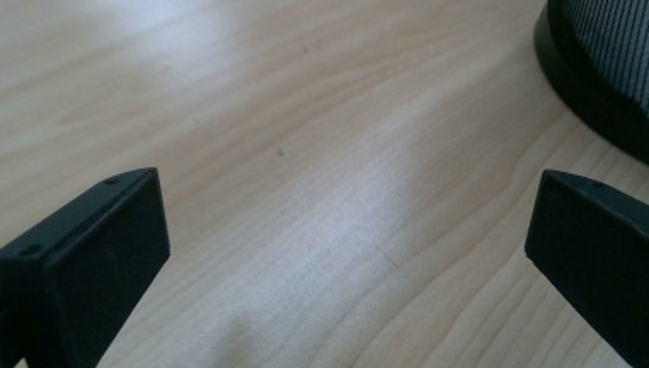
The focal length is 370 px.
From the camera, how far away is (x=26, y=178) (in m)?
0.17

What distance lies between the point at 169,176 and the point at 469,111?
163 mm

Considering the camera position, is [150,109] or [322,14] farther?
[322,14]

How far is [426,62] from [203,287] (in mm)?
179

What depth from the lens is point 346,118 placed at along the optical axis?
20.1 centimetres

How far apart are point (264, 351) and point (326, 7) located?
0.707ft

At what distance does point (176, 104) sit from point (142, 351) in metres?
0.12

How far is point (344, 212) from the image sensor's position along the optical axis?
17.3 centimetres

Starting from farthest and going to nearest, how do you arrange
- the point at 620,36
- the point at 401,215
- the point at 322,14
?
the point at 322,14 → the point at 620,36 → the point at 401,215

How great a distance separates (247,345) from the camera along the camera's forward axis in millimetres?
142

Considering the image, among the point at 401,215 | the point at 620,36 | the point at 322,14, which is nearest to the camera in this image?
the point at 401,215

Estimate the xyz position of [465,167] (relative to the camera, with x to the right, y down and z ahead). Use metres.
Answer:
(0.072, -0.008, 0.188)

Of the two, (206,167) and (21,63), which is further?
(21,63)

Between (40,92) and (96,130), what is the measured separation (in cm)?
4.6

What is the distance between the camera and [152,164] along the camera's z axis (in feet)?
0.60

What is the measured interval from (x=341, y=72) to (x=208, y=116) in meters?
0.08

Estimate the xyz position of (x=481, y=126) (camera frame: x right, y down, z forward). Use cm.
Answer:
(8.6, -3.1, 20.2)

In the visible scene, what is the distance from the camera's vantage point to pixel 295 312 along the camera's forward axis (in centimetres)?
14.9

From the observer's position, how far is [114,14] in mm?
239

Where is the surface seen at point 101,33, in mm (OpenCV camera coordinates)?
(-139, -94, 230)

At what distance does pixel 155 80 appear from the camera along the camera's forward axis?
21.0 centimetres

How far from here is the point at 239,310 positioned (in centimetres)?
14.8

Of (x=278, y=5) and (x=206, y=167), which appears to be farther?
(x=278, y=5)
